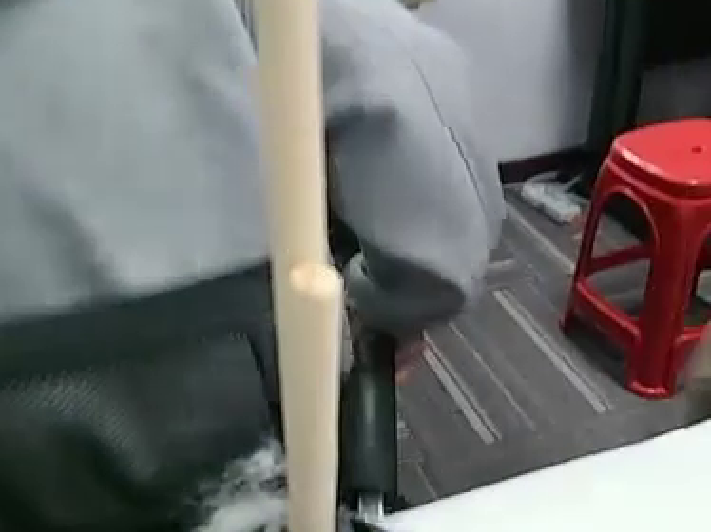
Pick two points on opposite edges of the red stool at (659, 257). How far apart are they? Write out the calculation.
True size ≈ 58.9 cm
Endpoints: (629, 388), (691, 121)
Size in pixels = √((691 - 629)² + (388 - 121)²) = 274 px
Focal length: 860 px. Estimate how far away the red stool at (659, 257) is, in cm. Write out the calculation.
Distance from the camera = focal length · true size / size in pixels = 860 · 58.9 / 274 = 184.9 cm
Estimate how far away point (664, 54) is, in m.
2.52
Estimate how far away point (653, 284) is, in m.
1.73
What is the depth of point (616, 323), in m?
1.86
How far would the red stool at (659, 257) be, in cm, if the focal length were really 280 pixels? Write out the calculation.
Distance from the camera = focal length · true size / size in pixels = 280 · 58.9 / 274 = 60.2 cm
